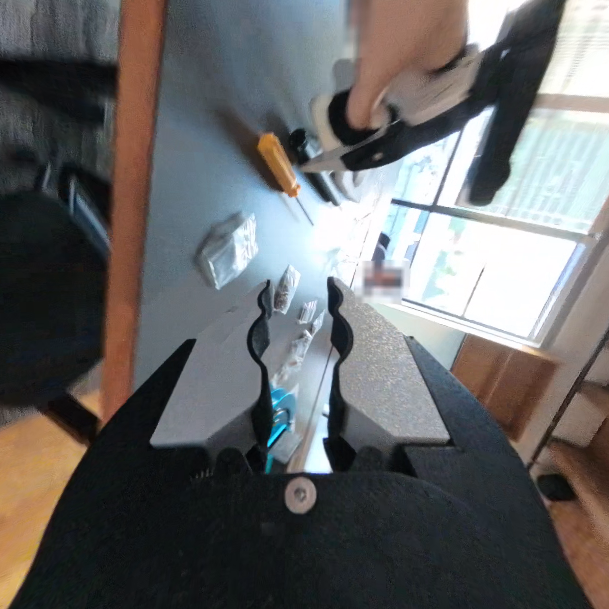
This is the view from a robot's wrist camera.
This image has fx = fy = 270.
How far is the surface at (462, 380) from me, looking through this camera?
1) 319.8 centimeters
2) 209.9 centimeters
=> 1
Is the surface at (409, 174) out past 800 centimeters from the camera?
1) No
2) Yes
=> 1
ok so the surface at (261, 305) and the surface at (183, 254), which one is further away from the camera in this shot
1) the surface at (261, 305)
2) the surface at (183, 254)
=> 2
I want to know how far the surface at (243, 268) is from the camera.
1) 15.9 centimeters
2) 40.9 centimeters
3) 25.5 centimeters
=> 3
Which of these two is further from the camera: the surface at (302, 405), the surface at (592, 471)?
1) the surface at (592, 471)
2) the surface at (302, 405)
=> 1
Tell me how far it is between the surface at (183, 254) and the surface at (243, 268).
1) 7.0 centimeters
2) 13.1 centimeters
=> 1
